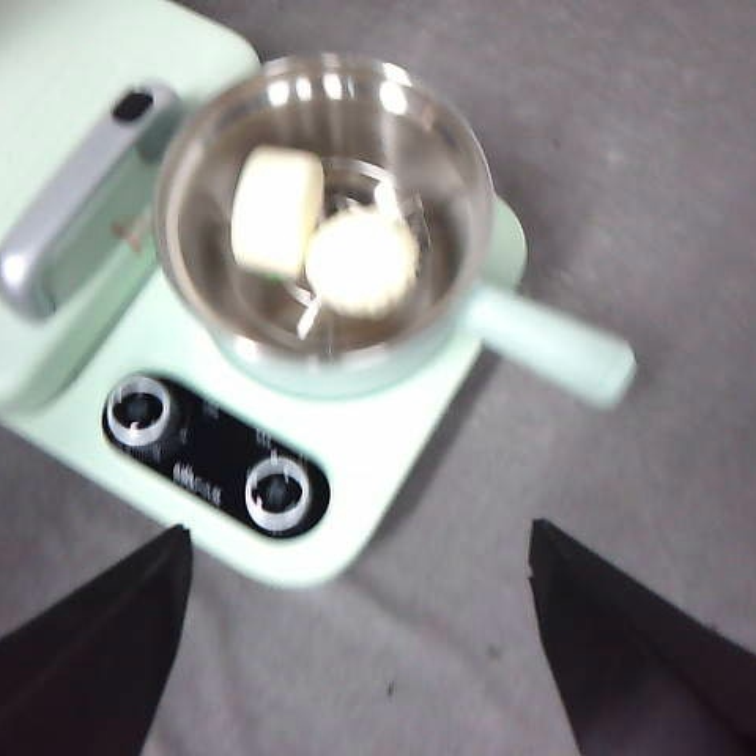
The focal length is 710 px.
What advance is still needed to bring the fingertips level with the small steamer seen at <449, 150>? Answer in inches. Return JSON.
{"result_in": 8.8}
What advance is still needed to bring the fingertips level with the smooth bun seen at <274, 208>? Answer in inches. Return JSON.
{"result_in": 9.4}
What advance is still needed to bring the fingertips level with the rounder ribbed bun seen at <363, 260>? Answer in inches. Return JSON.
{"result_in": 8.9}
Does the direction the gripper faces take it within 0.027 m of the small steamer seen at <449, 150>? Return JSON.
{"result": false}
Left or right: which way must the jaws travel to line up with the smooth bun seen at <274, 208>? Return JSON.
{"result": "left"}
